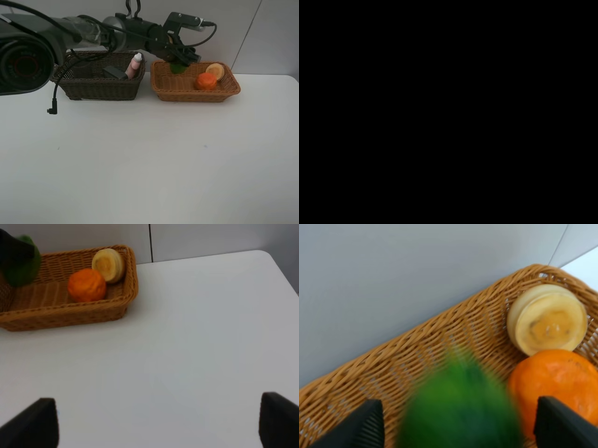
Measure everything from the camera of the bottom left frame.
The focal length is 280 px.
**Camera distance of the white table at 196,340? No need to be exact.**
Somewhere near 0.50 m.

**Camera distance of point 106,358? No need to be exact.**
Somewhere near 0.48 m.

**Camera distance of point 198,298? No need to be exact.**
Somewhere near 0.58 m.

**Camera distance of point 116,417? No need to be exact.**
Somewhere near 0.40 m.

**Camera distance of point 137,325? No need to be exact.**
Somewhere near 0.54 m.

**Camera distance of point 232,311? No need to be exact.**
Somewhere near 0.54 m.

